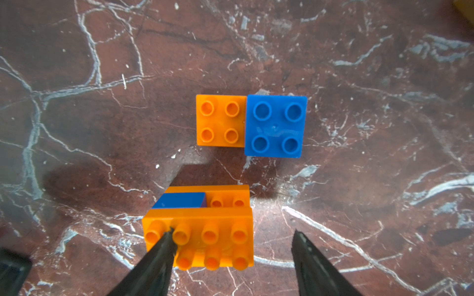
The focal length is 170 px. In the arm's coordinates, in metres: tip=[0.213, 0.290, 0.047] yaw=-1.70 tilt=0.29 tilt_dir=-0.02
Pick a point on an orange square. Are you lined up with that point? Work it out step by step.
Orange square: at (220, 120)
Going straight down, the gripper lands at: (234, 240)
Offset right in the image ≈ -0.010 m
Offset up in the image ≈ 0.062 m
Image right, in the arm's axes = (cos(yaw), sin(yaw)) = (cos(-1.70), sin(-1.70)) = (-0.129, -0.992)
Image up, in the arm's axes = (-sin(yaw), cos(yaw)) = (0.992, -0.129)
Move = offset right × image right + offset up × image up = -0.010 × (-0.129, -0.992) + 0.062 × (0.992, -0.129) = (0.063, 0.002) m
Goal = tip + move = (0.213, 0.290) + (0.063, 0.002) = (0.276, 0.292) m
Length of the move = √(0.063² + 0.002²) = 0.063 m
Lined up (within 0.02 m)? 0.063 ≥ 0.02, so no
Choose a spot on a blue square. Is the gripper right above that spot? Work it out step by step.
Blue square: at (275, 125)
Going straight down, the gripper lands at: (234, 240)
Offset right in the image ≈ 0.021 m
Offset up in the image ≈ 0.061 m
Image right, in the arm's axes = (cos(yaw), sin(yaw)) = (cos(-1.70), sin(-1.70)) = (-0.129, -0.992)
Image up, in the arm's axes = (-sin(yaw), cos(yaw)) = (0.992, -0.129)
Move = offset right × image right + offset up × image up = 0.021 × (-0.129, -0.992) + 0.061 × (0.992, -0.129) = (0.058, -0.029) m
Goal = tip + move = (0.213, 0.290) + (0.058, -0.029) = (0.271, 0.261) m
Length of the move = √(0.058² + (-0.029)²) = 0.065 m
Lined up (within 0.02 m)? 0.065 ≥ 0.02, so no
